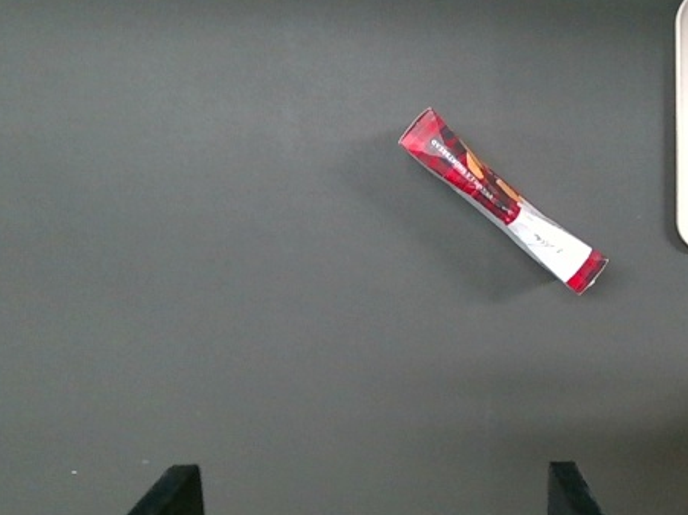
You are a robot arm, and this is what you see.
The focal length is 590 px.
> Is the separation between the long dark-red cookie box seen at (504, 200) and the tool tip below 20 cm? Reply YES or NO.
NO.
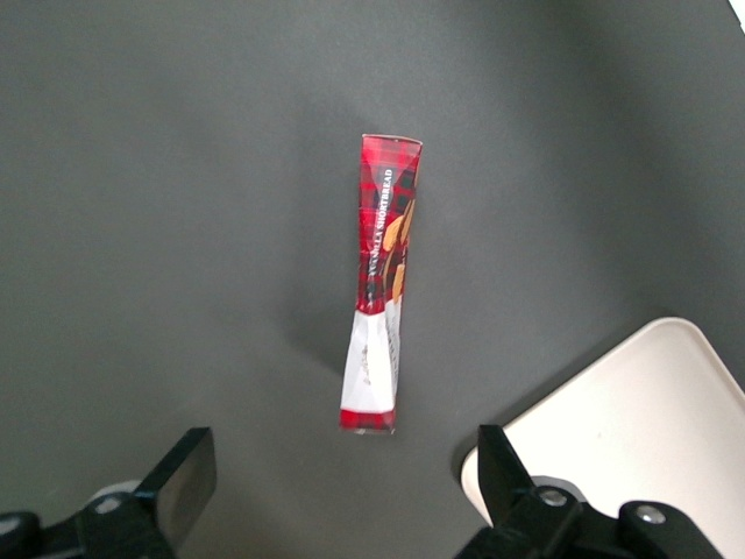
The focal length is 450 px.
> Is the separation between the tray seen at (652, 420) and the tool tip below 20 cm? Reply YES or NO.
NO.
